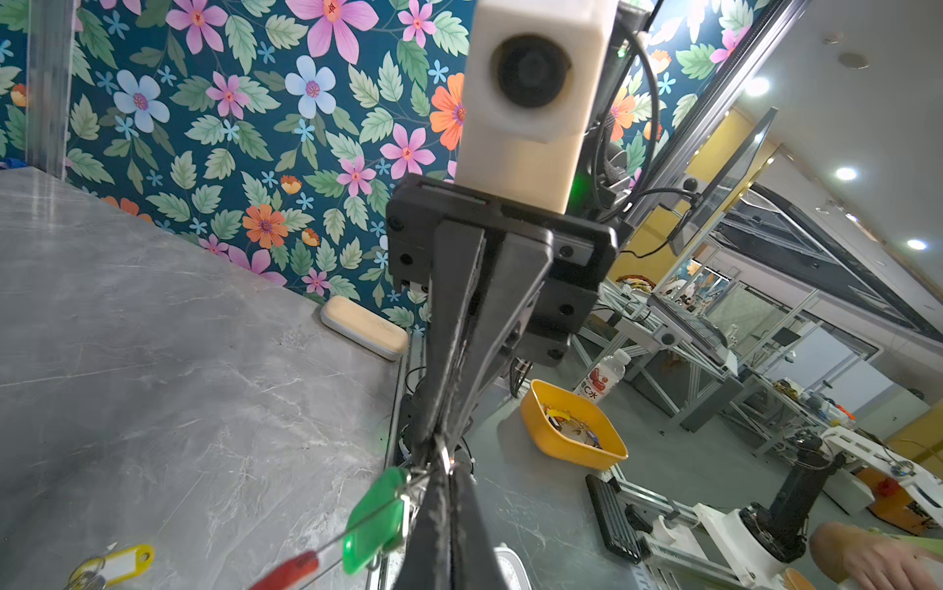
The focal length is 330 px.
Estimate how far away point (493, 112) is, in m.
0.099
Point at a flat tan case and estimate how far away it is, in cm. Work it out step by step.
Position in the image: (365, 327)
Endpoints: (323, 304), (405, 350)
Apparent size = sqrt((405 - 323)**2 + (350 - 304)**2) = 94 px
Actual size ~ 17.8 cm
Depth = focal length * actual size / apparent size = 330 * 17.8 / 94 = 62.5 cm
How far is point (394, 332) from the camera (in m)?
0.682
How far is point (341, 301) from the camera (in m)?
0.657
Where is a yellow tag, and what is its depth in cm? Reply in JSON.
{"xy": [122, 559], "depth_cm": 27.6}
